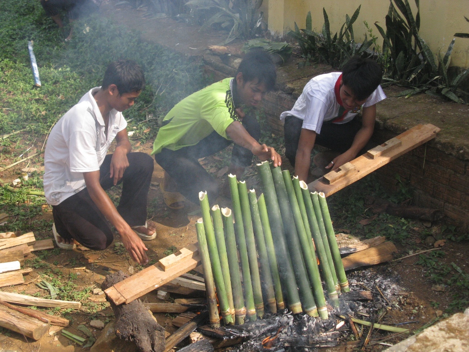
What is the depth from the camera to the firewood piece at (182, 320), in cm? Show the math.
Opposite edges: (173, 325), (192, 312)
Real span across the line of sight ≈ 16.5 cm
Span in pixels = √((192 − 173)² + (325 − 312)²) = 23 px
Focal length ≈ 410 px
Depth = focal length × real span ÷ span in pixels = 410 × 16.5 ÷ 23 = 294.1 cm
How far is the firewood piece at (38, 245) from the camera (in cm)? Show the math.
Opposite edges: (26, 249), (53, 245)
Real span across the line of sight ≈ 25.5 cm
Span in pixels = √((53 − 26)² + (249 − 245)²) = 27 px
Depth = focal length × real span ÷ span in pixels = 410 × 25.5 ÷ 27 = 387.2 cm
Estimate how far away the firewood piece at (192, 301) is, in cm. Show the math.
Opposite edges: (174, 301), (205, 301)
Real span across the line of sight ≈ 23.8 cm
Span in pixels = 205 − 174 = 31 px
Depth = focal length × real span ÷ span in pixels = 410 × 23.8 ÷ 31 = 314.8 cm
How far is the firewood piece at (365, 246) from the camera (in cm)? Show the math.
Opposite edges: (339, 252), (385, 238)
Real span across the line of sight ≈ 39.3 cm
Span in pixels = √((385 − 339)² + (252 − 238)²) = 48 px
Depth = focal length × real span ÷ span in pixels = 410 × 39.3 ÷ 48 = 335.7 cm
